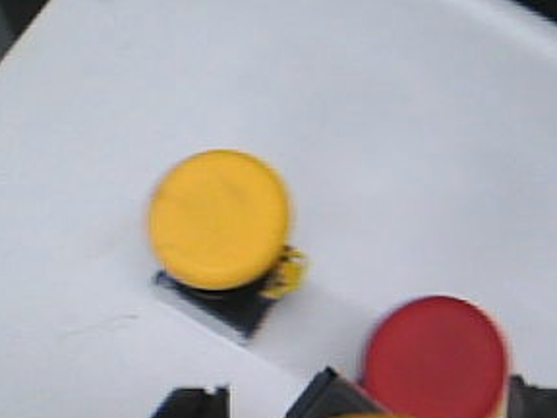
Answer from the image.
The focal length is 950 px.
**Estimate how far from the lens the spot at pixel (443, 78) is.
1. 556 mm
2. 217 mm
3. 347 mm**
3.

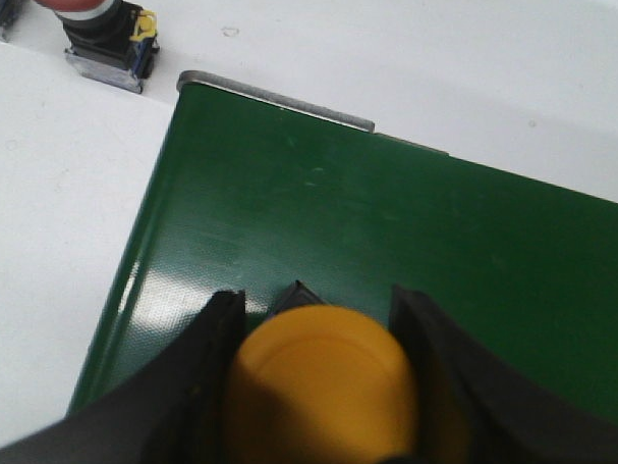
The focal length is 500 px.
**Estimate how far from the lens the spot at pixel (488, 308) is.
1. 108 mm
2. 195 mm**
2.

